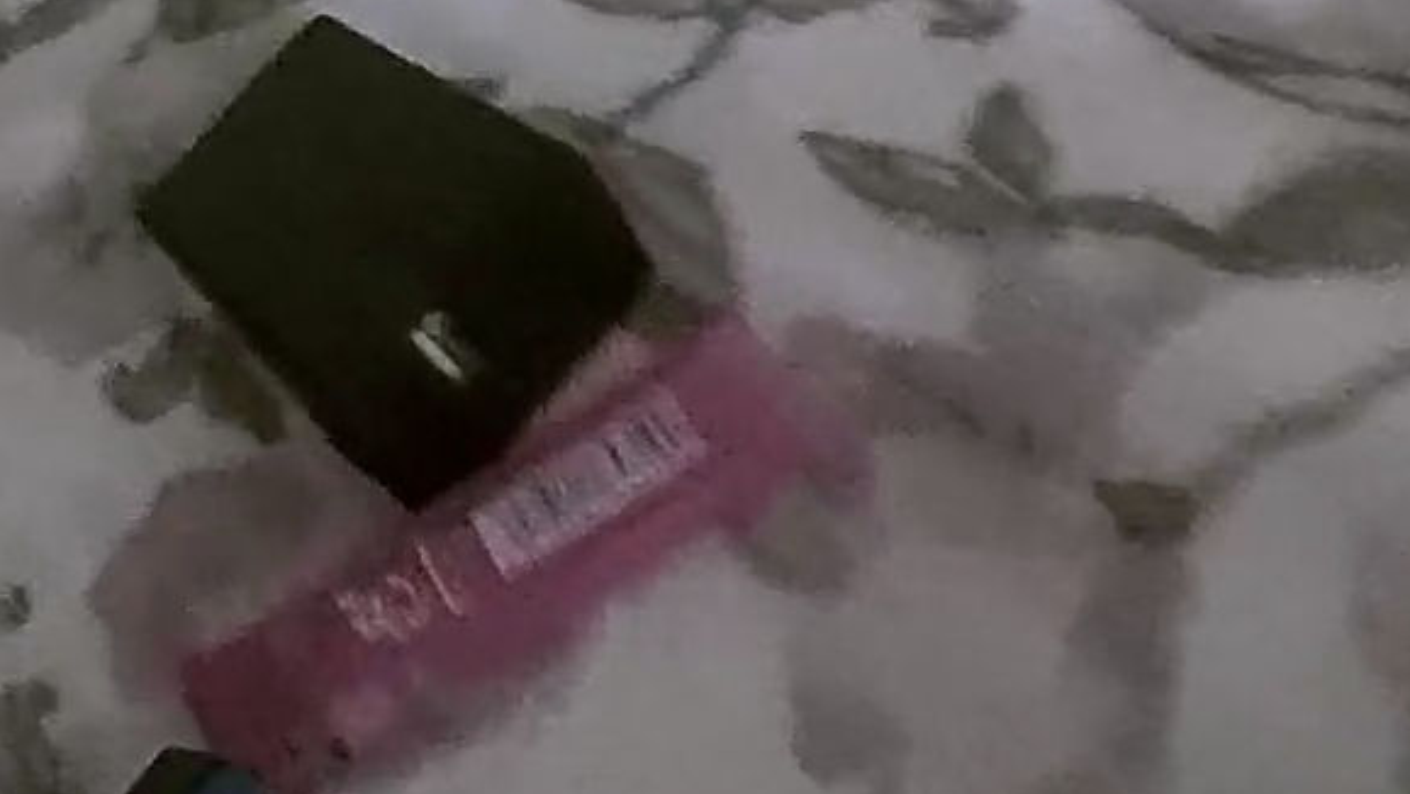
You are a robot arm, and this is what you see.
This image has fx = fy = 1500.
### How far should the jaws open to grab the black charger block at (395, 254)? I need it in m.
0.040 m.

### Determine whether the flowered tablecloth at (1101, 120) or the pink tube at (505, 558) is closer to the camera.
The pink tube.

